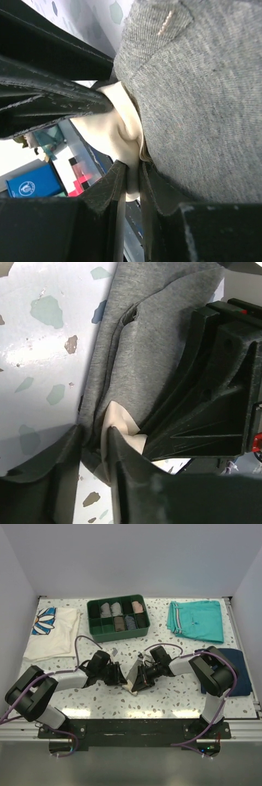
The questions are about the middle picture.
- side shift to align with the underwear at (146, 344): 0.04 m right
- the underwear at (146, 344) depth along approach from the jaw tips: 0.05 m
